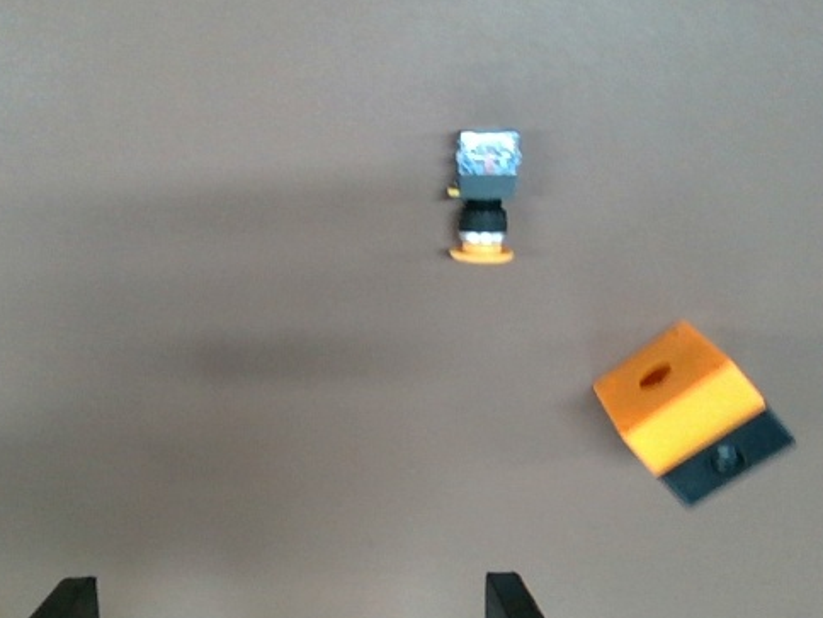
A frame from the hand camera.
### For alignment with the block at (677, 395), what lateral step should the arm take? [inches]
Right: 8.1 inches.

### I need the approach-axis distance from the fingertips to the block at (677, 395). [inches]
About 8.1 inches.

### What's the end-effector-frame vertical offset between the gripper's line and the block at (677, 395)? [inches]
Up: 0.3 inches.

